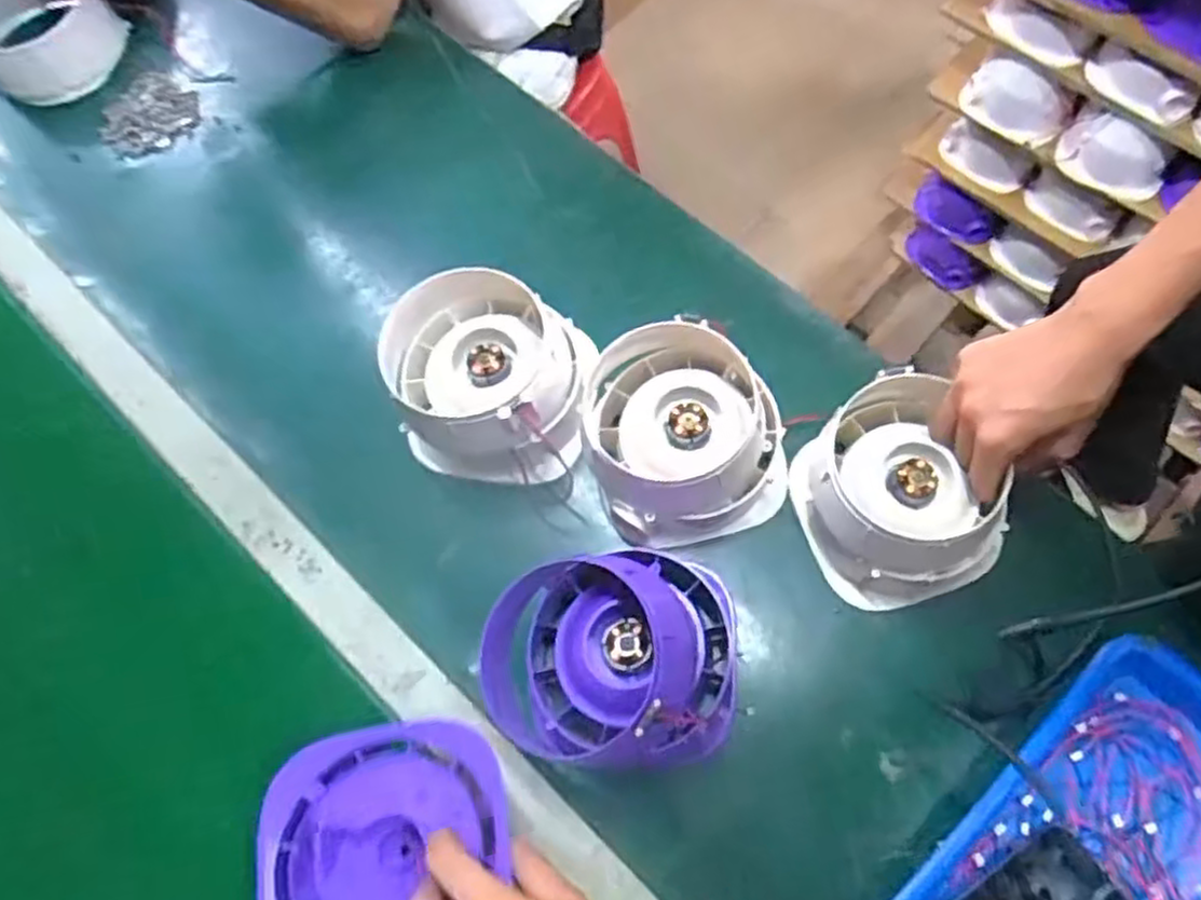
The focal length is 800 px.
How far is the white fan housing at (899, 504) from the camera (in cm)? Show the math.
Edge pixels: (855, 392), (955, 592)
Actual span ≈ 15.3 cm
Apparent span = √((955 - 855)² + (592 - 392)²) = 224 px
Depth = focal length · actual span / apparent span = 800 · 15.3 / 224 = 54.6 cm
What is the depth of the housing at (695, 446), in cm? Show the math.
Edge pixels: (682, 318), (682, 548)
Actual span ≈ 16.8 cm
Apparent span = 548 - 318 = 230 px
Depth = focal length · actual span / apparent span = 800 · 16.8 / 230 = 58.4 cm
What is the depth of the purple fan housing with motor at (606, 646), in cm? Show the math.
Edge pixels: (477, 663), (737, 662)
Actual span ≈ 17.1 cm
Apparent span = √((737 - 477)² + (663 - 662)²) = 260 px
Depth = focal length · actual span / apparent span = 800 · 17.1 / 260 = 52.6 cm
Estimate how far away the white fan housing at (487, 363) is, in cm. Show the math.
Edge pixels: (376, 359), (597, 359)
Actual span ≈ 16.4 cm
Apparent span = 597 - 376 = 221 px
Depth = focal length · actual span / apparent span = 800 · 16.4 / 221 = 59.4 cm
